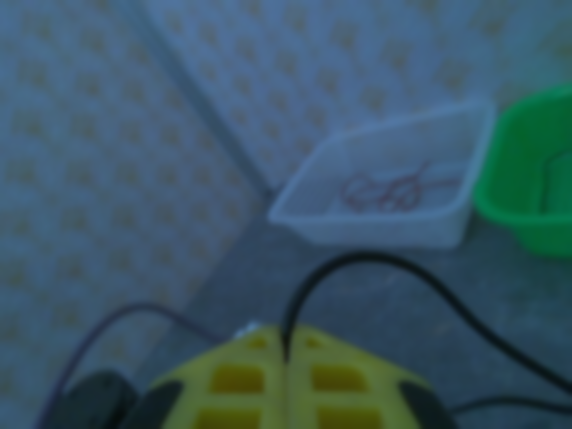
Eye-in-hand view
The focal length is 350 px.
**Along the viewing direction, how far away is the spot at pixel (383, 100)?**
The depth is 0.641 metres.

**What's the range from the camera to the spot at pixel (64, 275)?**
Around 0.677 metres.

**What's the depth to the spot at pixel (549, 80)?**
That's 0.484 metres.

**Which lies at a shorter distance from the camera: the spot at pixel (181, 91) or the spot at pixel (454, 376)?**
The spot at pixel (454, 376) sits closer.

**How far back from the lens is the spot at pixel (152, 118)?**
Approximately 0.811 metres.

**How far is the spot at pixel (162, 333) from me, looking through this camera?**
Approximately 0.811 metres.

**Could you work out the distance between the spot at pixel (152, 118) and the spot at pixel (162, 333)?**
It's about 0.501 metres.

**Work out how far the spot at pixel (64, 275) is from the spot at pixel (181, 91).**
Around 0.494 metres.

